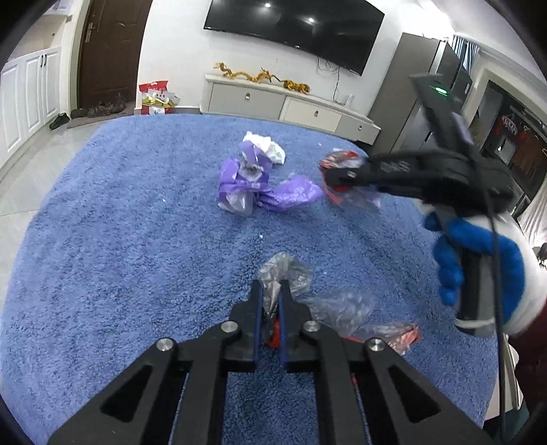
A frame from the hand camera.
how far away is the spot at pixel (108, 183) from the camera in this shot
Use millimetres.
174
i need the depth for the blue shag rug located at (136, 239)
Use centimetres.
14.5
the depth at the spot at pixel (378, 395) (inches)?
1.7
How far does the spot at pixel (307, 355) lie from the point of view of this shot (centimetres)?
6.7
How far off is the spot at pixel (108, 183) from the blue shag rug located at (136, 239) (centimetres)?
9.4
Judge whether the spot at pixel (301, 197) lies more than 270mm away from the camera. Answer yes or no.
no
